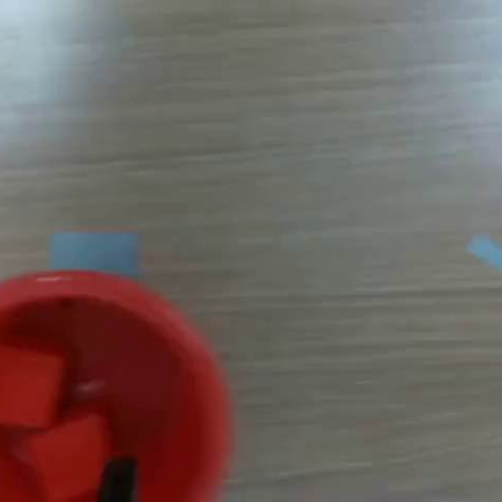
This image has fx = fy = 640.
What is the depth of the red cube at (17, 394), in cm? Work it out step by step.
Real size ≈ 2.7 cm
Edge pixels: (12, 425), (27, 347)
Size in the image = sqrt((27 - 12)^2 + (425 - 347)^2) = 79 px
Depth = focal length * real size / size in the image = 640 * 2.7 / 79 = 21.9 cm
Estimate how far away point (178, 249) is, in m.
0.250
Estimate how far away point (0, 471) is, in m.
0.227
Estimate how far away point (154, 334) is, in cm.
24.5
